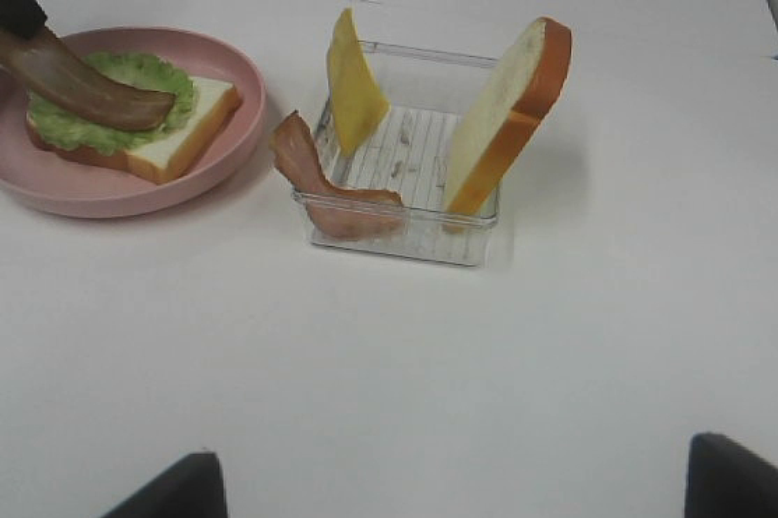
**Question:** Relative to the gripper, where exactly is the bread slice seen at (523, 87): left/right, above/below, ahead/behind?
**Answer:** Right: 5 cm / up: 5 cm / forward: 34 cm

